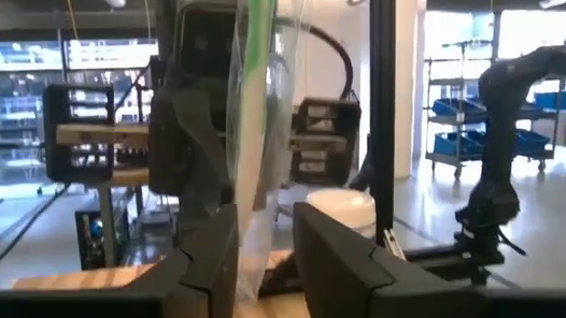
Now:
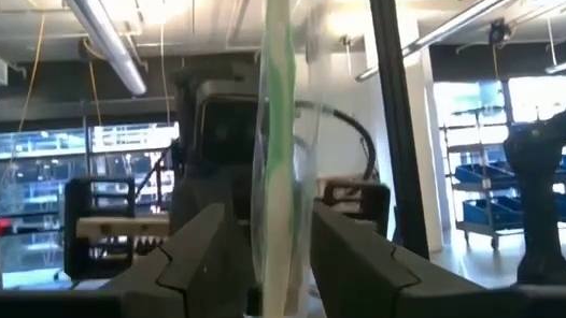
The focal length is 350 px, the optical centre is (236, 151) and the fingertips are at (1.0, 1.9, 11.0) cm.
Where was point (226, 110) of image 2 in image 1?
[207, 21]
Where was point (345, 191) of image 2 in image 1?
[320, 110]
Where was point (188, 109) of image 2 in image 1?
[168, 18]
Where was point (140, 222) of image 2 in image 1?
[119, 131]
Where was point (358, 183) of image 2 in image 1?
[333, 102]
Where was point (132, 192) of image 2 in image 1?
[111, 103]
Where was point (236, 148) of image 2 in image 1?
[215, 63]
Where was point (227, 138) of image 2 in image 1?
[207, 49]
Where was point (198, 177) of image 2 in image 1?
[177, 88]
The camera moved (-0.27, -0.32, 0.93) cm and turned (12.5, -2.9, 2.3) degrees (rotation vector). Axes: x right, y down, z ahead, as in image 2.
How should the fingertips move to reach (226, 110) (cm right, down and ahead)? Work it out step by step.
Match in image 1: (207, 21)
Lens distortion: small
Without the rotation = (207, 21) rotated by (-12.5, 2.9, -2.3) degrees = (222, 104)
Shift in y = 104 − 110 = -6 px, too small to triangulate
Depth ≈ 20.2 cm
Right of the camera = (x − centre x) × depth ÷ focal length = (226 − 236) × 20.2 ÷ 350 = -0.6 cm
Down from the camera = (y − centre y) × depth ÷ focal length = (110 − 151) × 20.2 ÷ 350 = -2.4 cm
Offset = (right, down, depth) − fingertips = (-0.6, -2.4, 20.2) − (1.0, 1.9, 11.0) = (-1.6, -4.3, 9.2) cm
Between the fingers? no
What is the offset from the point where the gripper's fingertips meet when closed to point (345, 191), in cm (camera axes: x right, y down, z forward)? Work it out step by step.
Match in image 1: (320, 110)
Lens distortion: small
Without the rotation = (320, 110) rotated by (-12.5, 2.9, -2.3) degrees = (339, 183)
Shift in y = 183 − 191 = -8 px, too small to triangulate
Depth ≈ 21.0 cm
Right of the camera = (x − centre x) × depth ÷ focal length = (345 − 236) × 21.0 ÷ 350 = 6.5 cm
Down from the camera = (y − centre y) × depth ÷ focal length = (191 − 151) × 21.0 ÷ 350 = 2.4 cm
Offset = (right, down, depth) − fingertips = (6.5, 2.4, 21.0) − (1.0, 1.9, 11.0) = (5.5, 0.5, 10.0) cm
Between the fingers? no
